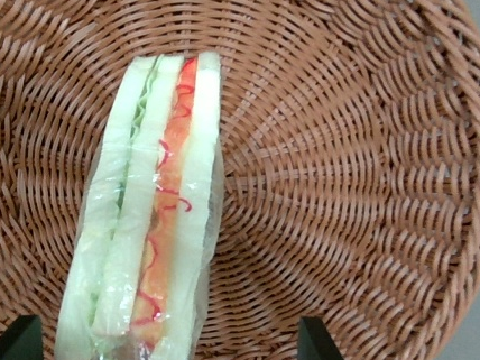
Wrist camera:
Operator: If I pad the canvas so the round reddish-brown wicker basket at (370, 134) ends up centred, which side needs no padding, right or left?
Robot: Left
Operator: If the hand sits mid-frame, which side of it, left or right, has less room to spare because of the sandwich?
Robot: Left
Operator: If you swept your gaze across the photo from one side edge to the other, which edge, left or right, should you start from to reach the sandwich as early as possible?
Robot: Left
